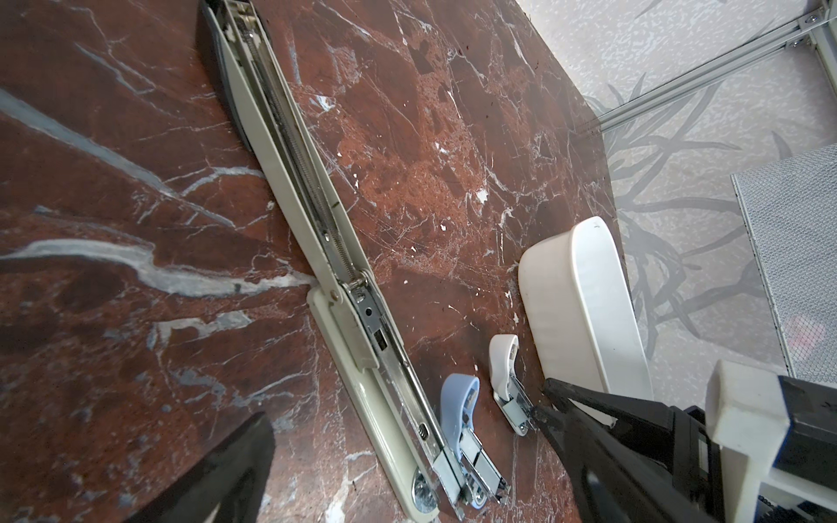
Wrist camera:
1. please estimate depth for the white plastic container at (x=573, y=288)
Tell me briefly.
Looking through the camera, the white plastic container at (x=573, y=288) is about 10.4 in away.
